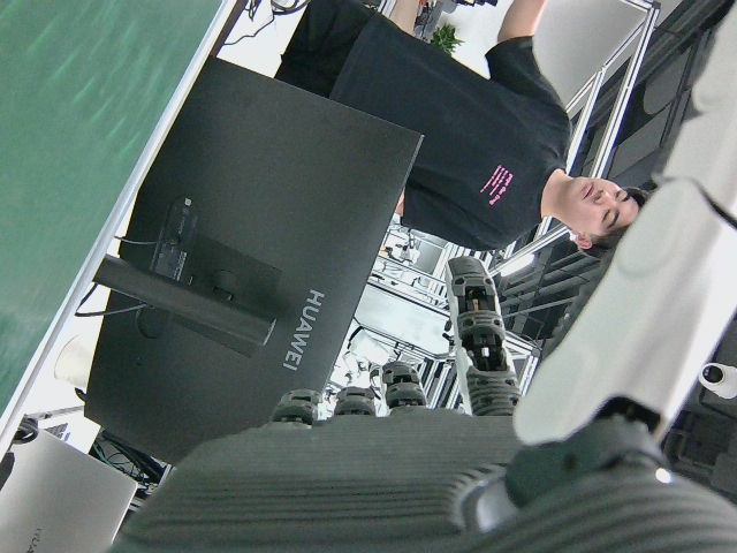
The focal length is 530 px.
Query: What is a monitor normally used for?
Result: It is used to display images and text from a computer.
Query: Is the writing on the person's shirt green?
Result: No, it's pink.
Query: Compare the depth of the spot at (455, 487) and the person at (461, 126); which is closer to the camera? Format: JSON
Result: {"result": "spot at (455, 487)"}
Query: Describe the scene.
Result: The view is tilted sideways, with a robotic hand's grey and white parts in the foreground. Beyond it are the back of a dark screen, a green surface and a person in a dark T-shirt. Metal frames and cables fill the background of what looks like a workshop or lab.
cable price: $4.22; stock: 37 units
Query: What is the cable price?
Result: The cable price is $4.22.
Query: For this image, determine the depth of the spot at (476, 517). (Unit: cm) Format: JSON
Result: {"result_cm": 7.4}
